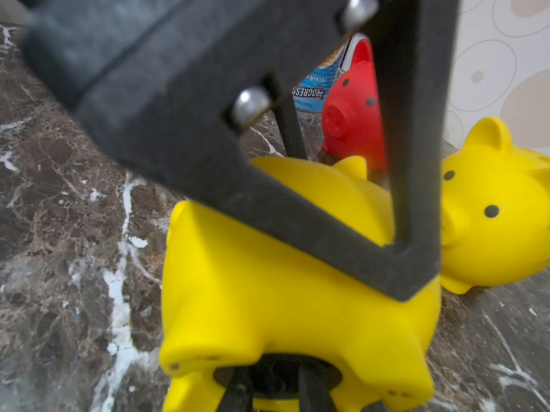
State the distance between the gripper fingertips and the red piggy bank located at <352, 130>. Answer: My estimate: 23.1 cm.
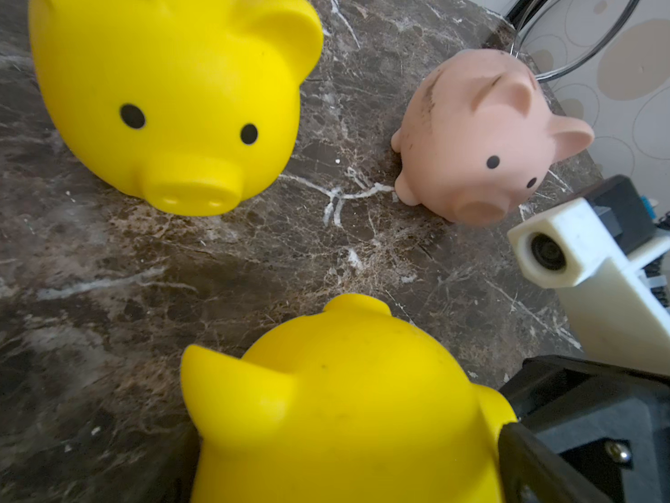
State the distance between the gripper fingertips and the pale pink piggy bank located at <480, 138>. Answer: My estimate: 17.4 cm.
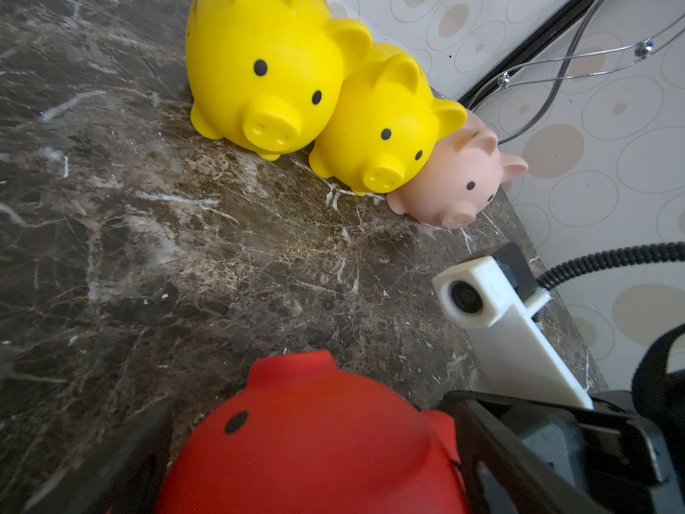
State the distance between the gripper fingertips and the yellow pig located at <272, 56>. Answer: My estimate: 16.1 cm.
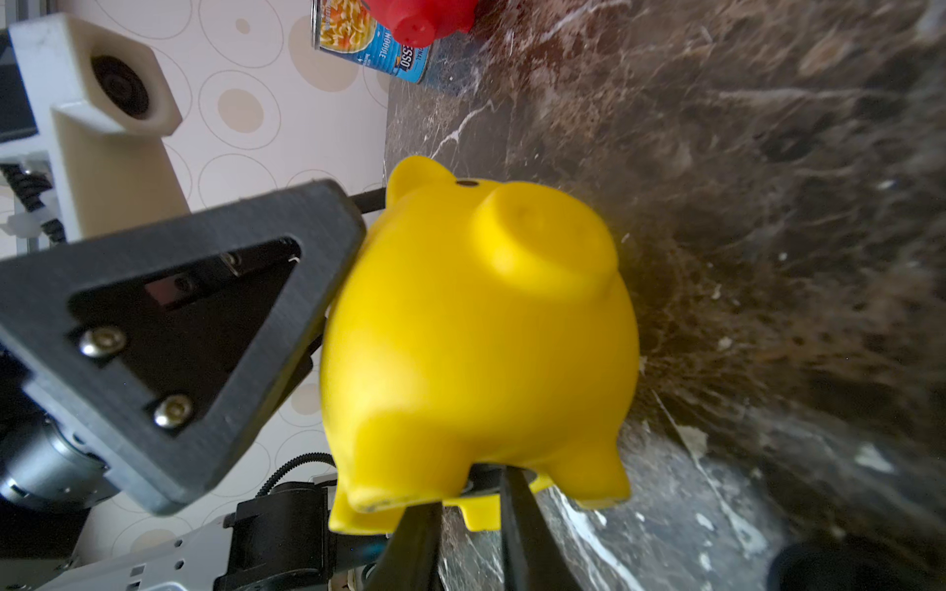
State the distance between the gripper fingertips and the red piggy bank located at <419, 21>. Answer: My estimate: 24.0 cm.
